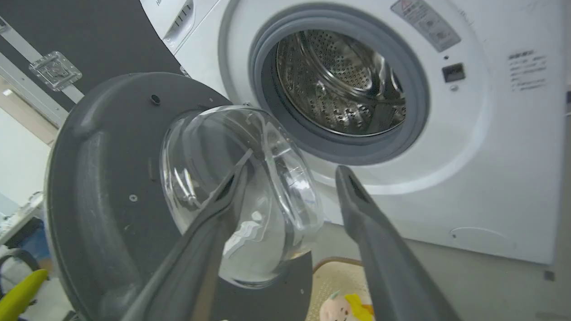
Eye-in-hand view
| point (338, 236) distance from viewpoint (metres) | 0.762 |
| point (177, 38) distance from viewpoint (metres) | 0.472 |
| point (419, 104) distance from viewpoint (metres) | 0.320 |
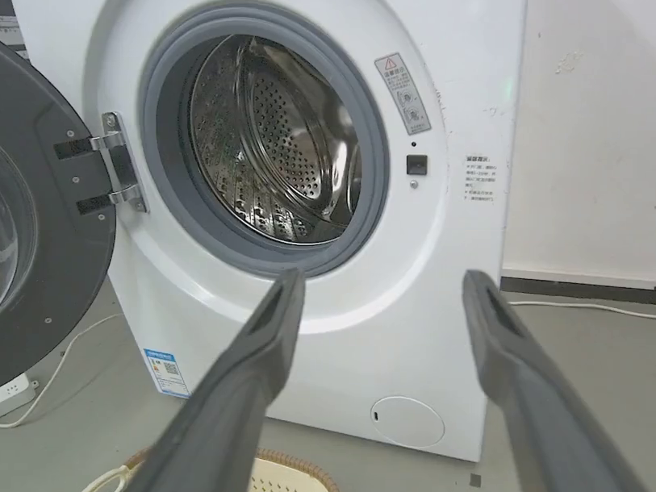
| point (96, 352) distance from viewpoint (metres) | 1.000 |
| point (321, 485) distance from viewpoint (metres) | 0.458 |
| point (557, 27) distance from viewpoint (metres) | 0.719 |
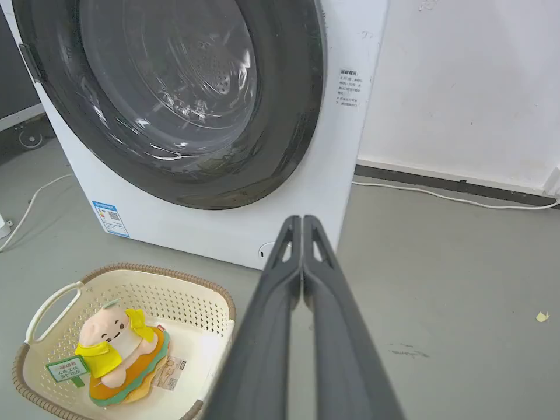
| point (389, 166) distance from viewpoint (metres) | 0.986 |
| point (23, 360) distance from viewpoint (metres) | 0.414 |
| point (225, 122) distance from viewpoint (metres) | 0.509 |
